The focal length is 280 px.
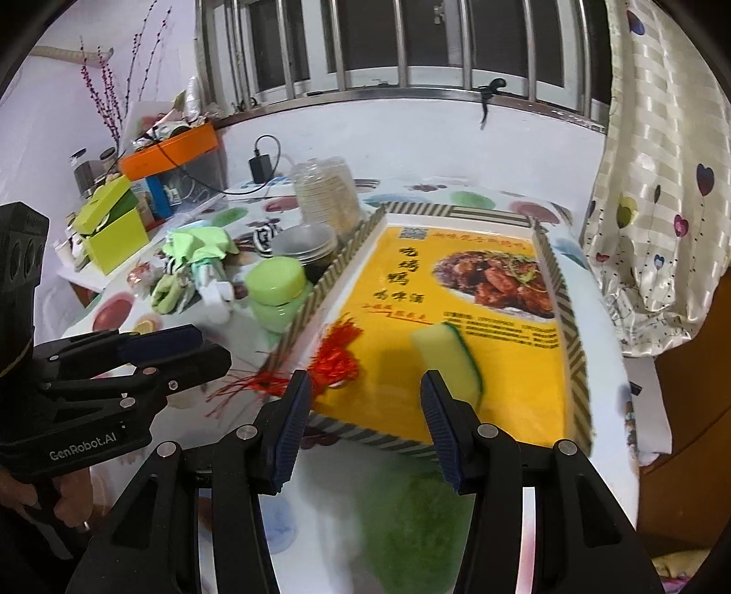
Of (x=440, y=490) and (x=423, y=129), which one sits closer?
(x=440, y=490)

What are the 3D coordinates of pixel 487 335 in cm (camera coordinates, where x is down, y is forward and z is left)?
(2.4, 22.6, -10.7)

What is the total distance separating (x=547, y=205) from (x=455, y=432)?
0.550 m

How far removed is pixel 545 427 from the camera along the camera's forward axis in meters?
0.159

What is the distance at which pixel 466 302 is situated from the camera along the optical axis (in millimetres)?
258

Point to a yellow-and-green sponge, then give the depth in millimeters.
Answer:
(450, 357), 160 millimeters

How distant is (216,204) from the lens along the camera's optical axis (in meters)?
0.610

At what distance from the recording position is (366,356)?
227mm

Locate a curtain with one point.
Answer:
(663, 183)

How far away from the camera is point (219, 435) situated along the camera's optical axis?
7.16 inches

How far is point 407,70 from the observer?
439mm

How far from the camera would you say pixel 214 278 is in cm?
29.2

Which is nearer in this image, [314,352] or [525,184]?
[314,352]

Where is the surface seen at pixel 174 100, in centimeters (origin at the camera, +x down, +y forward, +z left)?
(-56.7, 47.7, 51.9)

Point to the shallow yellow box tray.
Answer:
(503,366)

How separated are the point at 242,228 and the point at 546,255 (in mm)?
479

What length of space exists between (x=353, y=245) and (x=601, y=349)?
296 mm

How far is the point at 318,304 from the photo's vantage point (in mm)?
257

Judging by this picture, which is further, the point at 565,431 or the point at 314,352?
the point at 314,352

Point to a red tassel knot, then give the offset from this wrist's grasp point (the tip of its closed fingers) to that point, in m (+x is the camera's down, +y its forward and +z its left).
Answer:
[336, 357], offset (0.000, 0.074, 0.021)

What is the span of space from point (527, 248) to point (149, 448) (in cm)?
47.8
